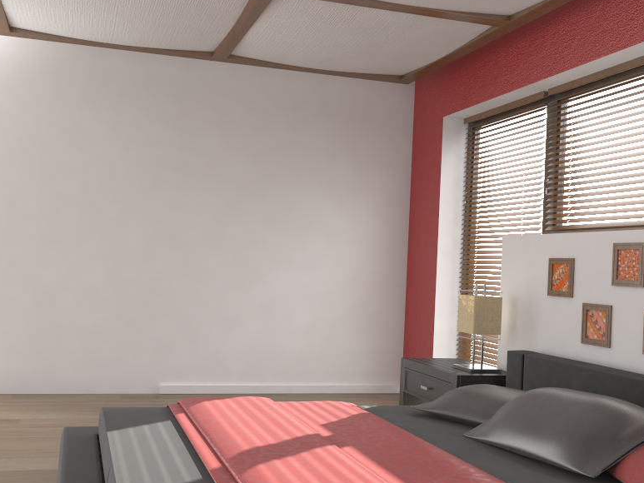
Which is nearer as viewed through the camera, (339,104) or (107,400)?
(107,400)

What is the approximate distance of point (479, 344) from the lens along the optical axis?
5.14 meters

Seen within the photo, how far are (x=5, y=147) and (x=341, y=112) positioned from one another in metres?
2.47

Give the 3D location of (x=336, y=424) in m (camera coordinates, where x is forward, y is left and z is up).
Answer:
(2.96, -0.06, -0.73)

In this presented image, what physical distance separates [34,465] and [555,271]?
276cm

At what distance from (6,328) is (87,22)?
2133mm

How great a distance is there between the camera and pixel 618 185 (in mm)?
3941

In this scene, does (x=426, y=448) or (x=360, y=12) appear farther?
(x=360, y=12)

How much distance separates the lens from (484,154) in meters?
5.35

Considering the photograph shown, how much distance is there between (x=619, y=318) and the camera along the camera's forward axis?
3489 millimetres

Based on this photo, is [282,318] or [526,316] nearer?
[526,316]

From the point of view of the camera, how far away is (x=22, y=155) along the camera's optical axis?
196 inches

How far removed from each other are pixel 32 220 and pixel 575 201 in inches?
138

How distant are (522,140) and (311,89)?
5.45 ft

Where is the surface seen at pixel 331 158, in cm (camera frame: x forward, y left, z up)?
(571, -7, 64)

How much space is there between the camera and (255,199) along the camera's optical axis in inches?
217

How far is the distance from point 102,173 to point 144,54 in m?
0.91

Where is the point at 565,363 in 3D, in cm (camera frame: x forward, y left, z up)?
(354, -115, -58)

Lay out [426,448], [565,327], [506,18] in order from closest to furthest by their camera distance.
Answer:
[426,448] < [565,327] < [506,18]

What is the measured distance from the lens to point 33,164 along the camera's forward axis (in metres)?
5.01

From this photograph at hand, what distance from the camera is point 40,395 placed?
4915 mm

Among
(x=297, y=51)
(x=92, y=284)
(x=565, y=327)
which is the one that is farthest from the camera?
(x=92, y=284)

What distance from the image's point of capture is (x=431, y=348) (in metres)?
5.43
